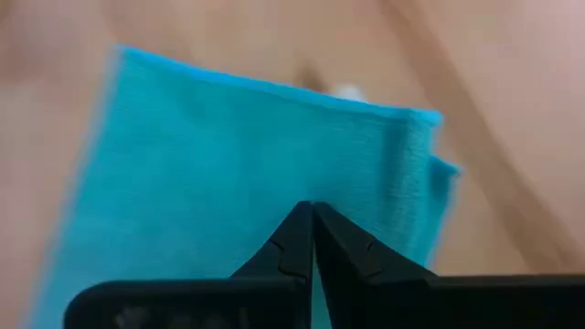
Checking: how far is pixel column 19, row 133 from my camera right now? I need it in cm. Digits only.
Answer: 16
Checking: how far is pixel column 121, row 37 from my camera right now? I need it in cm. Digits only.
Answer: 15
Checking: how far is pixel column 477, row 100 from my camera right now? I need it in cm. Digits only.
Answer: 10
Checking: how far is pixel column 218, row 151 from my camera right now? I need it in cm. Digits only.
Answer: 12
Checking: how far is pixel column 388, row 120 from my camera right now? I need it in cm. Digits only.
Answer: 11
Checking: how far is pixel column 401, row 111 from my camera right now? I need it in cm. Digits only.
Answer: 11
